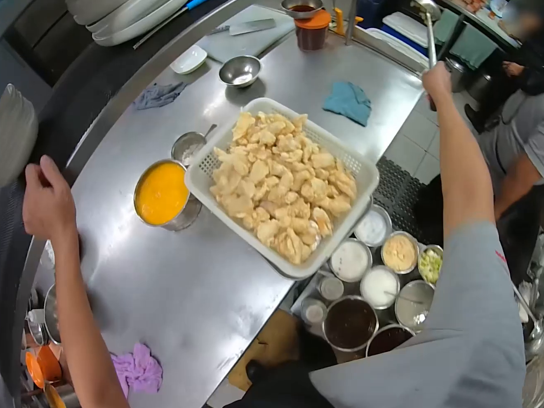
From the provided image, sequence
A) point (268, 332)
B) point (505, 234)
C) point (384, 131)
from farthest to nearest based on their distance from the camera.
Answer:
point (268, 332), point (505, 234), point (384, 131)

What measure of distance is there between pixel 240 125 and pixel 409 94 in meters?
0.65

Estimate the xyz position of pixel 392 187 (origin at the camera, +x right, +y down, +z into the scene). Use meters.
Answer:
(0.813, -0.123, 1.596)

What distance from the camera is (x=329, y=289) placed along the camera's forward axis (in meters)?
0.58

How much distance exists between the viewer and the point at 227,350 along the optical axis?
0.65 metres

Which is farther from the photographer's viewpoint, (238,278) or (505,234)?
(505,234)

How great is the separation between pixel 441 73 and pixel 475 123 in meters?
1.88

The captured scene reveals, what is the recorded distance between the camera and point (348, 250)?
682 mm

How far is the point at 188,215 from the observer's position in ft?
2.35

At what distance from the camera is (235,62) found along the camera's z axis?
33.70 inches

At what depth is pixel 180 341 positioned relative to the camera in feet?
2.16

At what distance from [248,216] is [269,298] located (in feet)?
0.81

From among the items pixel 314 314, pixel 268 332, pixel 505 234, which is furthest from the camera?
pixel 268 332

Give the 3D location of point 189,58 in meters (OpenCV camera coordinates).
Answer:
(-0.375, -0.620, 0.919)

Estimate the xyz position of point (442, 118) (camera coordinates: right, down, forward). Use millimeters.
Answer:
(328, -180, 400)

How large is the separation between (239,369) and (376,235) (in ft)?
3.98

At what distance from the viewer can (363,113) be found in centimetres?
76.3

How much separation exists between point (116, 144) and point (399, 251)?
40.74 inches

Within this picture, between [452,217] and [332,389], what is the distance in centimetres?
28.8

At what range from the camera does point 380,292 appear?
2.095 ft

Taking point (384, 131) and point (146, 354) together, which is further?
point (384, 131)

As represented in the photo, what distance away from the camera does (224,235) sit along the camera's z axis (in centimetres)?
75.6

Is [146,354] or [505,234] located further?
[505,234]
